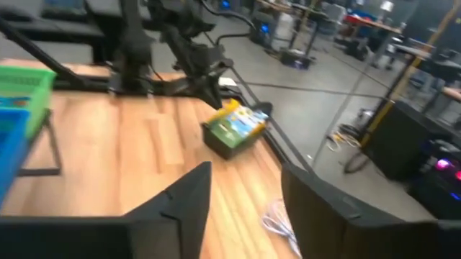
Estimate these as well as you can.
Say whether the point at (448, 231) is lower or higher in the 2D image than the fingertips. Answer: lower
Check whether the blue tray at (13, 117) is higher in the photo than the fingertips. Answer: yes
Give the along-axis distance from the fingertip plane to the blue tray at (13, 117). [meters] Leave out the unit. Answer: 0.153
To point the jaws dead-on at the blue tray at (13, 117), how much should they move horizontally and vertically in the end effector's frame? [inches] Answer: left 10.0, then down 0.9
